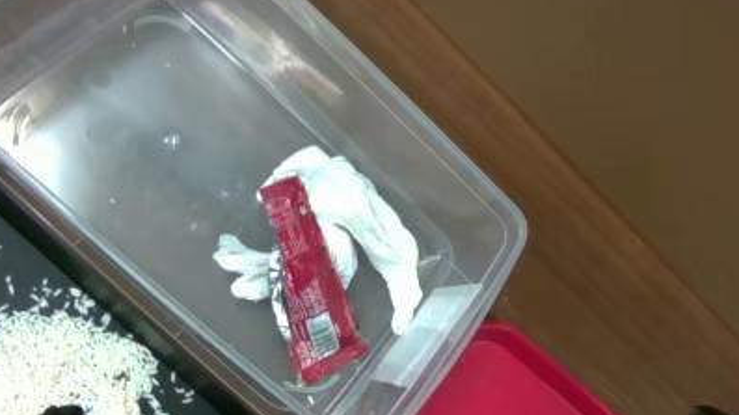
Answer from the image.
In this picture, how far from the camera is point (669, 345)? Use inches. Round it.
21
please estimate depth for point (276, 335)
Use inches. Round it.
16
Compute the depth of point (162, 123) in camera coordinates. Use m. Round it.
0.43
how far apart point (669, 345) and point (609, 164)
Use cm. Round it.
17
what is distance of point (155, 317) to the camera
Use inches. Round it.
15
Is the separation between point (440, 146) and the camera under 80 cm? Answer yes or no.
Yes
